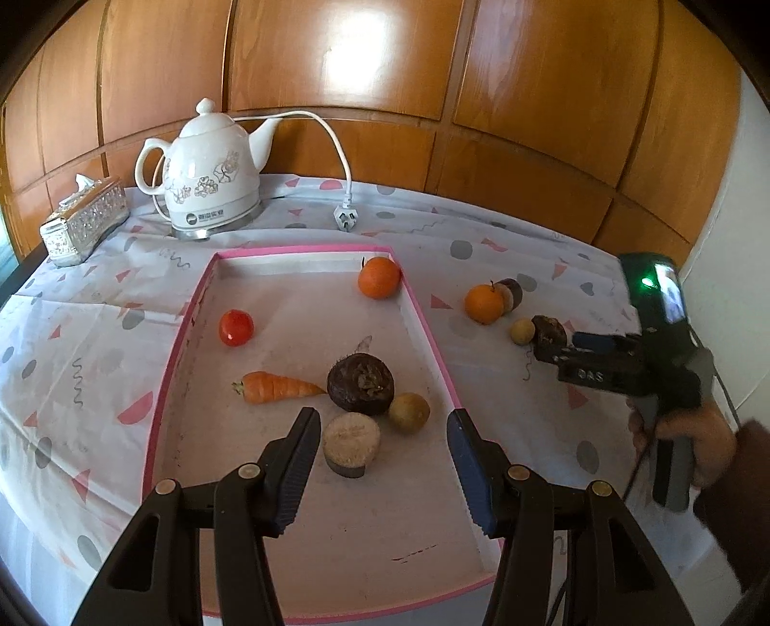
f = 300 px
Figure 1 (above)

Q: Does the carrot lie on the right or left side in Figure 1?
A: left
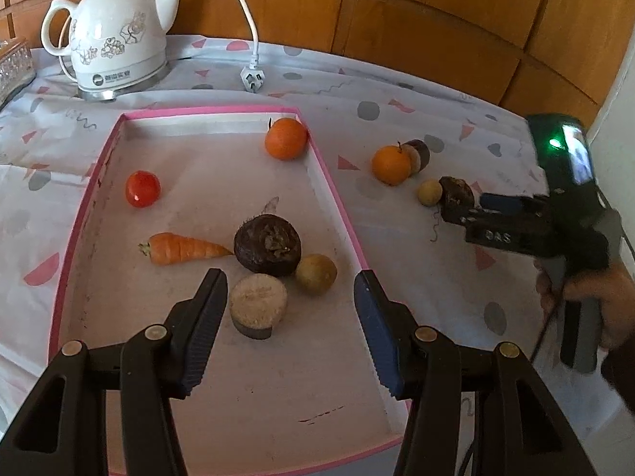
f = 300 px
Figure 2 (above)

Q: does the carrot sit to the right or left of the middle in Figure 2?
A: left
